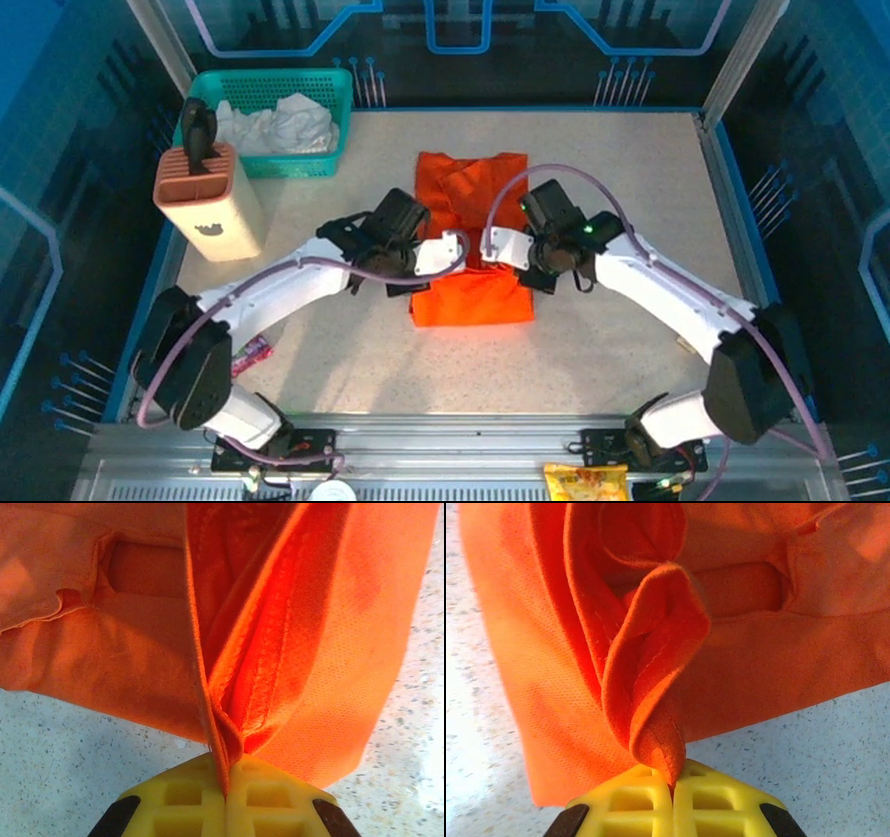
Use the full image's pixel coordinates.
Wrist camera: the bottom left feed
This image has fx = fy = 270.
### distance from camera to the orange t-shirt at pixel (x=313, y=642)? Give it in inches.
5.0

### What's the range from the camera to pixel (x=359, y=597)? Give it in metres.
0.134

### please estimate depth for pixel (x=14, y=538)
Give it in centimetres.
23.9

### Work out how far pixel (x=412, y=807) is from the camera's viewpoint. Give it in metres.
0.168

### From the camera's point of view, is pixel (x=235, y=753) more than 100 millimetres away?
no

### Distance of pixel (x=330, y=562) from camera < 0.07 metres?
no

